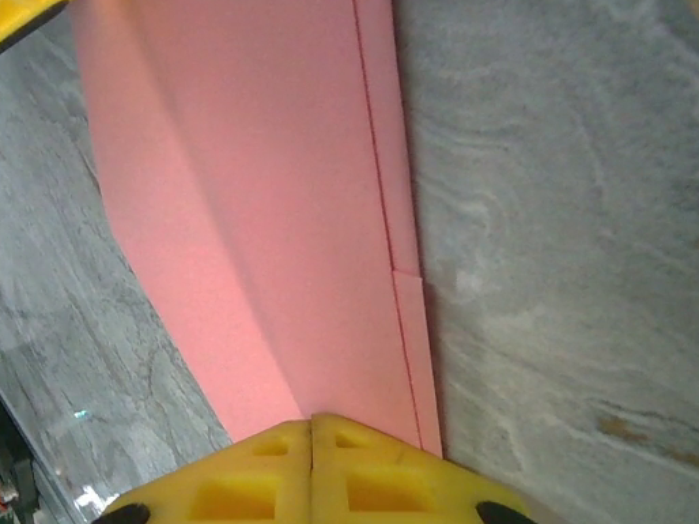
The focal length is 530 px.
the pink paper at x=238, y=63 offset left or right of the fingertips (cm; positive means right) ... -1.2
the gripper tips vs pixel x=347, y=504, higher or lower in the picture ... higher
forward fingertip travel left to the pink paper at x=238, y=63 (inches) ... 0.7
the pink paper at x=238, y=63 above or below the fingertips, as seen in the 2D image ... above
